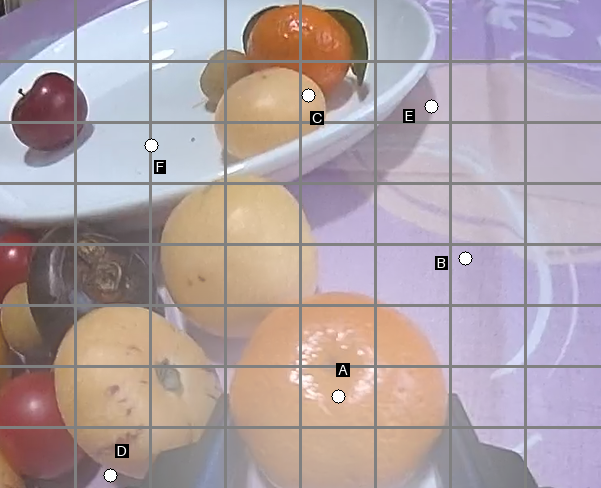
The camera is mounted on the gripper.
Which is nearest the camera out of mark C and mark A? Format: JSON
{"result": "mark A"}
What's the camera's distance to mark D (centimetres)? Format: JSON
{"result_cm": 12.5}
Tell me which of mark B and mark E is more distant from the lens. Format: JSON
{"result": "mark E"}
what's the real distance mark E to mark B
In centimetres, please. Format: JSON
{"result_cm": 10.2}
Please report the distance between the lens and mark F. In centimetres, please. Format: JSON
{"result_cm": 22.6}
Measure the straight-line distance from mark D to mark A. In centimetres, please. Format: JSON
{"result_cm": 8.0}
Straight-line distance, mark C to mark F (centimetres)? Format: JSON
{"result_cm": 8.4}
